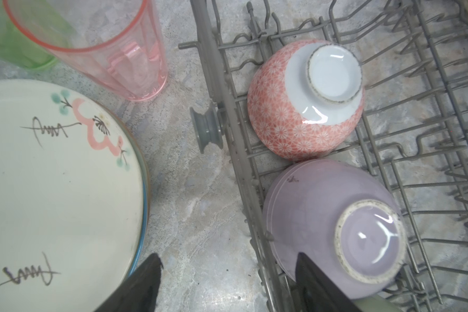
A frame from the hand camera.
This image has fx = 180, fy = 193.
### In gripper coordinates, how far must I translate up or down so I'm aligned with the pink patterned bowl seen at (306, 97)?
up 0.067 metres

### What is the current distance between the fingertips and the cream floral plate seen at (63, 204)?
0.150 metres

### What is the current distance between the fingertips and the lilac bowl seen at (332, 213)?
0.078 metres

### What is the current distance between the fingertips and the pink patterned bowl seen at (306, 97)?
0.129 metres

